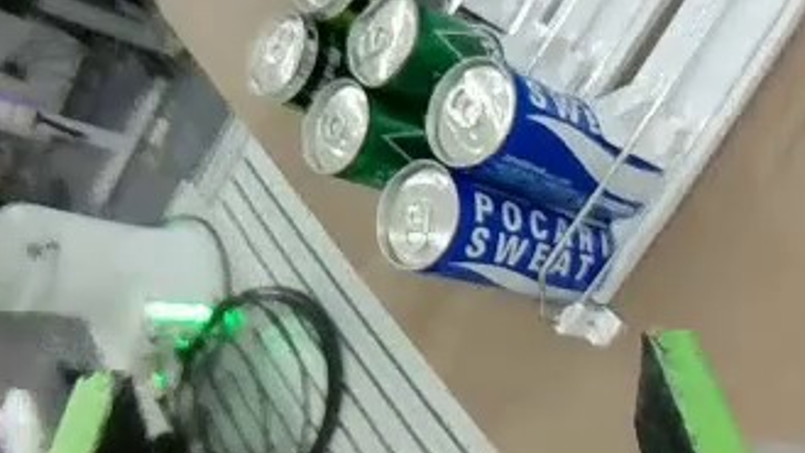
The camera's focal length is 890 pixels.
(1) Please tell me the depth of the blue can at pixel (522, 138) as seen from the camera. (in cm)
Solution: 38.7 cm
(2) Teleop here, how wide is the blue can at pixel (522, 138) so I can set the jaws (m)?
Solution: 0.050 m
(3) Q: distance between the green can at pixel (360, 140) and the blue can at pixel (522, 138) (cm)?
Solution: 9.6 cm
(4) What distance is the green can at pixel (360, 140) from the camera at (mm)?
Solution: 447 mm
